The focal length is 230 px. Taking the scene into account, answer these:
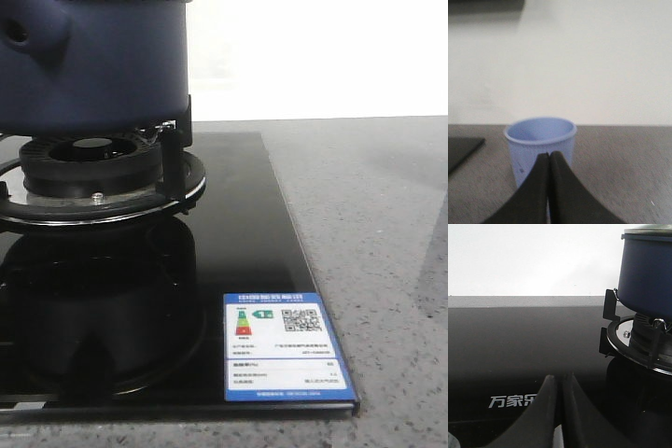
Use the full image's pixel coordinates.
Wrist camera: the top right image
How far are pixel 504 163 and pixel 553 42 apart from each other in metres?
0.291

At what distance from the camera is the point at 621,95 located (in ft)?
1.768

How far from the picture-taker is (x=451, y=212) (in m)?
0.291

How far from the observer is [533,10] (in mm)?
511

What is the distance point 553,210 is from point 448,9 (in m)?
0.584

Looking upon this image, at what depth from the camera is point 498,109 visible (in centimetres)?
57.7

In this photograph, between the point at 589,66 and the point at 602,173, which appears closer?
the point at 602,173

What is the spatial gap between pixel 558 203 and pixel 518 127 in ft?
0.728

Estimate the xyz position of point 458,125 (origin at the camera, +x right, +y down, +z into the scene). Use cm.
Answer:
(-26.4, 3.6, 59.3)

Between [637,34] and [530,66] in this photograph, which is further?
[530,66]

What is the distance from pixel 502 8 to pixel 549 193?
18.19 inches

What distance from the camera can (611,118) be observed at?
556mm

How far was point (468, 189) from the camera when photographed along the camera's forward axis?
0.337m

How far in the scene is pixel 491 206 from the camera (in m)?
0.301

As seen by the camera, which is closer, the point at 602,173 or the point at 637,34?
the point at 602,173

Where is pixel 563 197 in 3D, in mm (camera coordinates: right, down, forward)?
(1, 26, 69)

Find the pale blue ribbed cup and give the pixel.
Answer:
[540,145]

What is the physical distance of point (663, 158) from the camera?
0.403 metres
